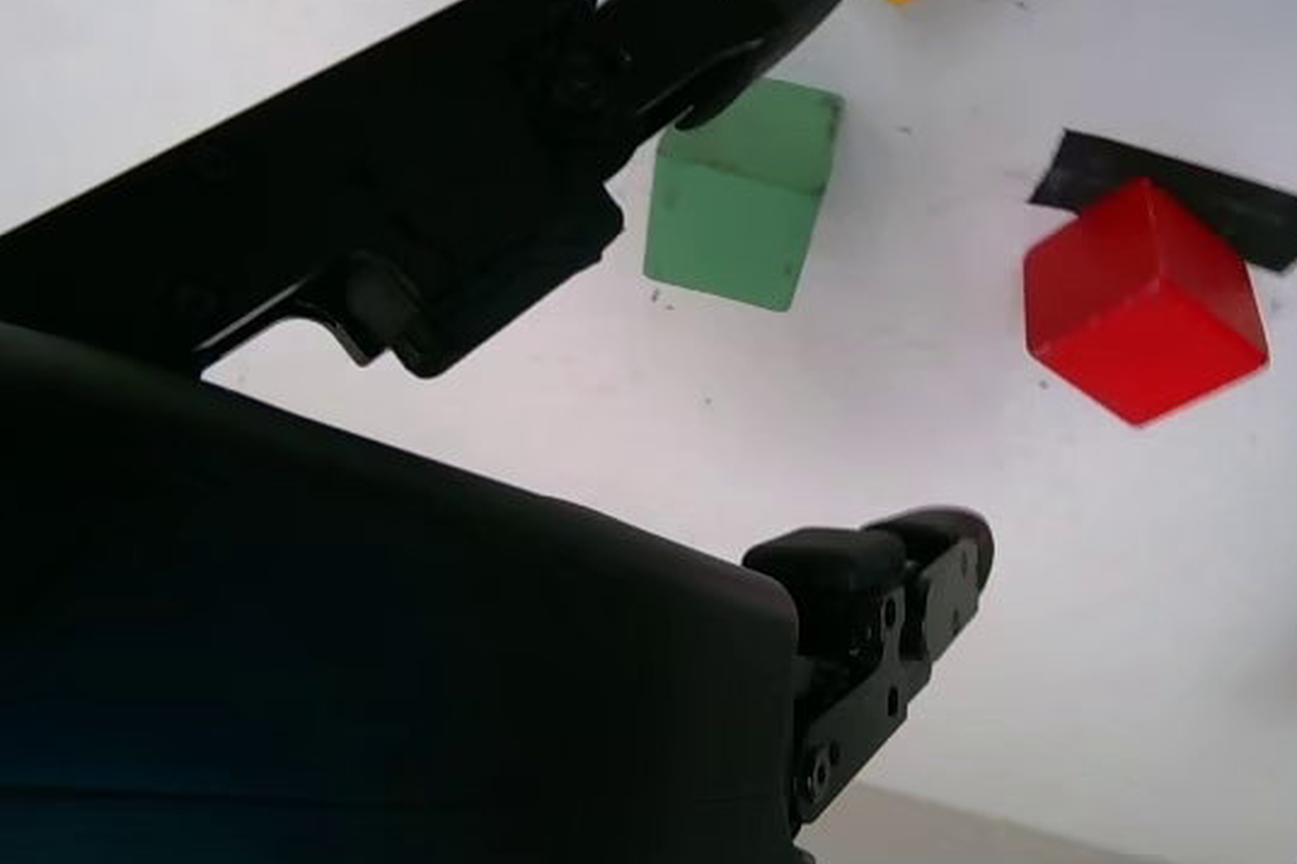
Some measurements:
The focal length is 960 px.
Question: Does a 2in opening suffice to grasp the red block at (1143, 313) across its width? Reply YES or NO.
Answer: NO

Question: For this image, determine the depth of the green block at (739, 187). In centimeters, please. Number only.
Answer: 25.5

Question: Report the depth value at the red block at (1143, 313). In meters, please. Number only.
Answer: 0.254

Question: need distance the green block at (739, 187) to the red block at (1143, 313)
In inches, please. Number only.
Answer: 4.5

